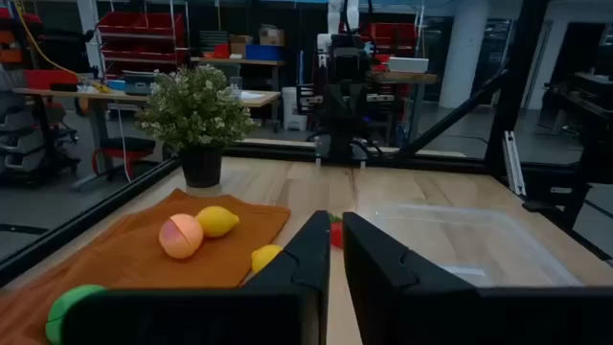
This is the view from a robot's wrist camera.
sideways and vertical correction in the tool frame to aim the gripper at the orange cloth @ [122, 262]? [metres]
left: 0.225; down: 0.159
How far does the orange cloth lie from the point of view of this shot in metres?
0.354
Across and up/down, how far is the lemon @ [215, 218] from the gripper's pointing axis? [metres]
left: 0.137; down: 0.144
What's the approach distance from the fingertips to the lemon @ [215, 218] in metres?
0.280
